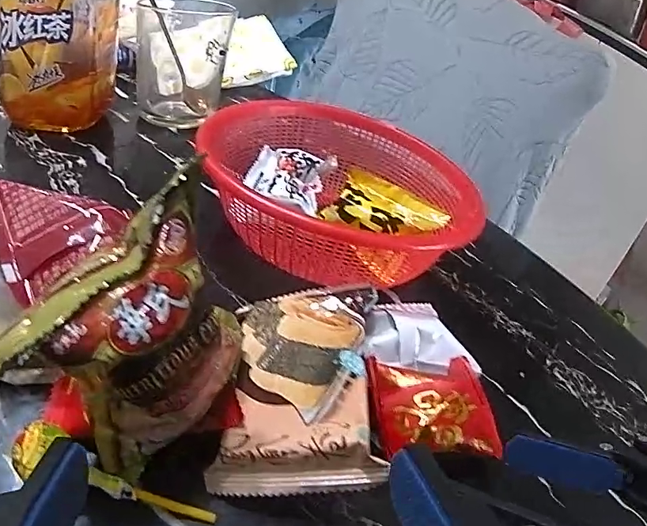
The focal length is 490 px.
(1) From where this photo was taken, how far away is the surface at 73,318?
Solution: Around 108 mm.
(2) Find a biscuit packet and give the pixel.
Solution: 300,391
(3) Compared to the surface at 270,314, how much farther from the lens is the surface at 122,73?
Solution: Around 274 mm.
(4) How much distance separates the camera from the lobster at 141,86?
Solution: Not visible.
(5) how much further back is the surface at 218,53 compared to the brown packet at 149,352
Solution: Around 252 mm.
